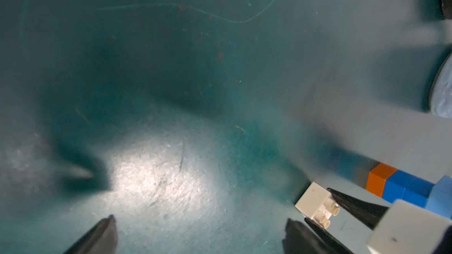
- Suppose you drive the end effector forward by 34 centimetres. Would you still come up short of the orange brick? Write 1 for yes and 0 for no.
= 0
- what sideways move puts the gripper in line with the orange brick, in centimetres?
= 25 to the right
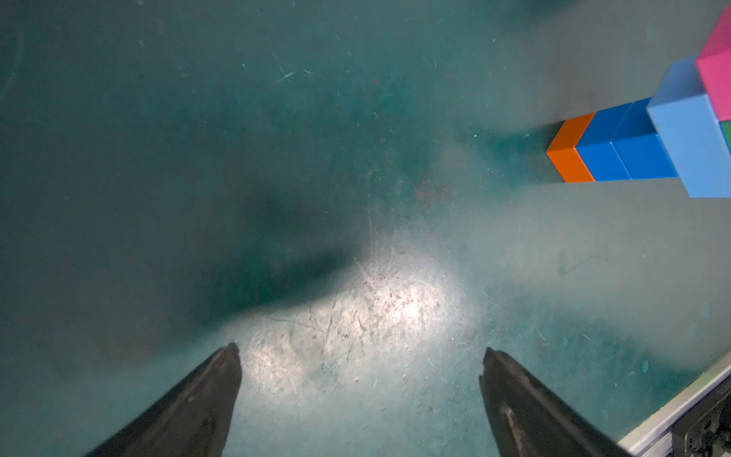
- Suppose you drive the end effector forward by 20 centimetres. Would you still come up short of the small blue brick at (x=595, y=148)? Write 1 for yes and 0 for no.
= 0
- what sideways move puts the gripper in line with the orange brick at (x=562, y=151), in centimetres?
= 13 to the right
